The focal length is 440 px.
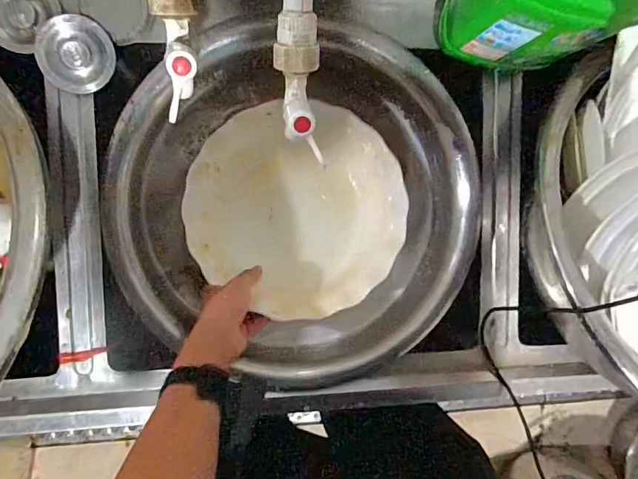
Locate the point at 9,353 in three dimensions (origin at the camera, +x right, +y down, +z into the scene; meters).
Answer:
(-0.268, 0.098, 0.377)

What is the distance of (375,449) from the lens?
0.568 m

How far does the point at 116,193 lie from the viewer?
21.20 inches

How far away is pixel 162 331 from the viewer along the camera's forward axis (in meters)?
0.564

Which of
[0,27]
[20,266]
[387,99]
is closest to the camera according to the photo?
[20,266]

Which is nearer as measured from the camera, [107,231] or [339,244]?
[107,231]

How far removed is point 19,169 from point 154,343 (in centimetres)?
25.4

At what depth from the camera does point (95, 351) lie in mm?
549

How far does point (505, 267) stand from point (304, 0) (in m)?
0.442

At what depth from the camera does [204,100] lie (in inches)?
22.62

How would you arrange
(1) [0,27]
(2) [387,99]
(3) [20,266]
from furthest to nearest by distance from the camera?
(2) [387,99]
(1) [0,27]
(3) [20,266]

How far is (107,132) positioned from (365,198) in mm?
344

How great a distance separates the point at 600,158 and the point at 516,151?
0.320 ft

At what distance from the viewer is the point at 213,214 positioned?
1.929ft

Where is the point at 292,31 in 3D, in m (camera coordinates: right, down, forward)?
(-0.023, -0.179, 0.376)

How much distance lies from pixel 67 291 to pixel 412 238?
468 mm

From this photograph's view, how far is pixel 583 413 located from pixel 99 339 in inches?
61.89

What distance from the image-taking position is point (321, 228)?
0.625 metres

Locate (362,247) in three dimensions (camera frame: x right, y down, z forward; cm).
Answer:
(5.9, 1.1, 60.9)

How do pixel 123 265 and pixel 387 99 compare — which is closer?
pixel 123 265

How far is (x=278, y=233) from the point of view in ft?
2.038

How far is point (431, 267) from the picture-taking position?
25.06 inches

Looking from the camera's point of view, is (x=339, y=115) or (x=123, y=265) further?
(x=339, y=115)
